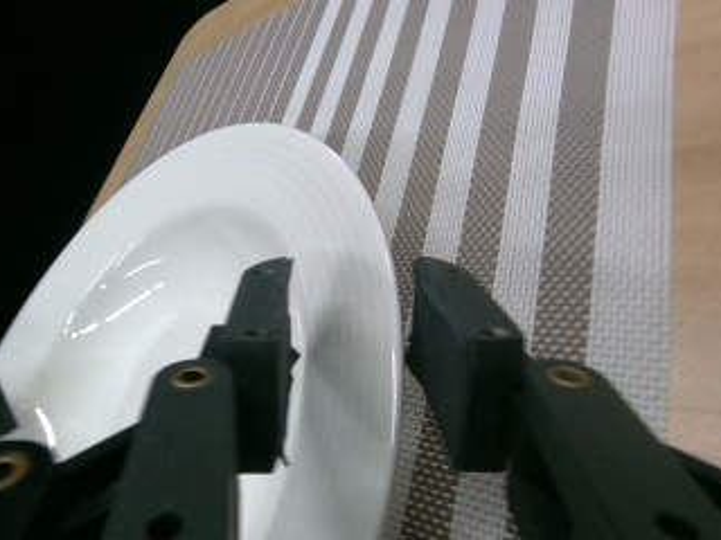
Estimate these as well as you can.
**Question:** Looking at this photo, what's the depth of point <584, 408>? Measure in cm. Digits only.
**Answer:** 6.5

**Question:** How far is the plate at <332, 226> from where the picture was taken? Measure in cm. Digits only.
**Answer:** 10.5

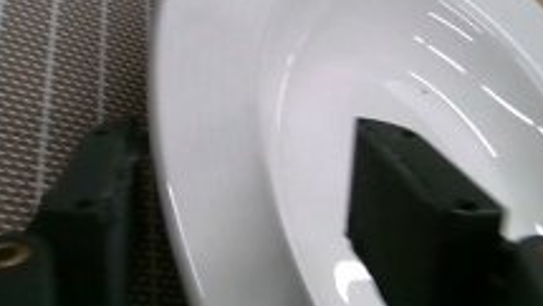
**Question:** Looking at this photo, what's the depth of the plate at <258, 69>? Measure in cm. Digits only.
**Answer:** 10.2

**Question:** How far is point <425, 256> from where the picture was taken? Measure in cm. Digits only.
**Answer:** 7.4

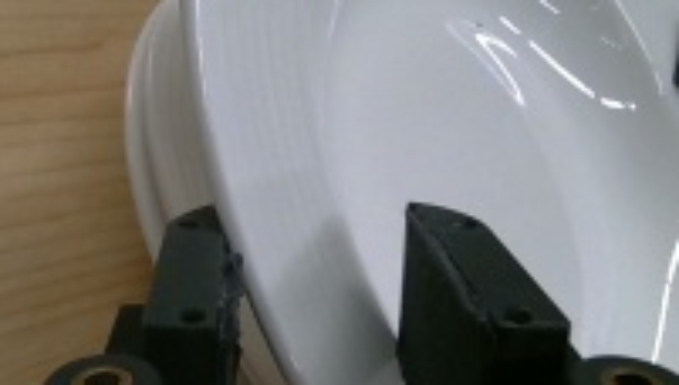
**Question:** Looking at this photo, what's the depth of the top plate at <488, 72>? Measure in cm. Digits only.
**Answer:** 20.9

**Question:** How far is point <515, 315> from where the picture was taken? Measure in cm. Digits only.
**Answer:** 7.6

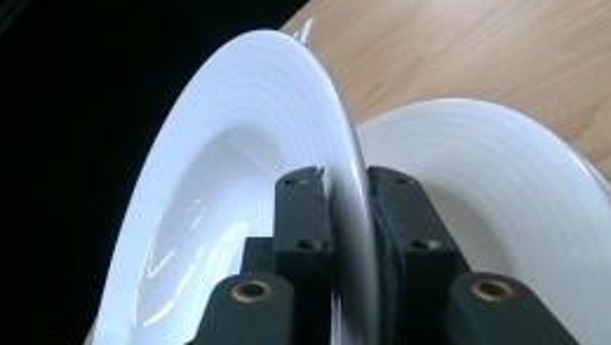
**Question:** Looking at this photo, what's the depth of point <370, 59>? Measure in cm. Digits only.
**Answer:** 36.9

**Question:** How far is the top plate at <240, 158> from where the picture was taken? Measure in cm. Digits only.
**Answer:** 19.6

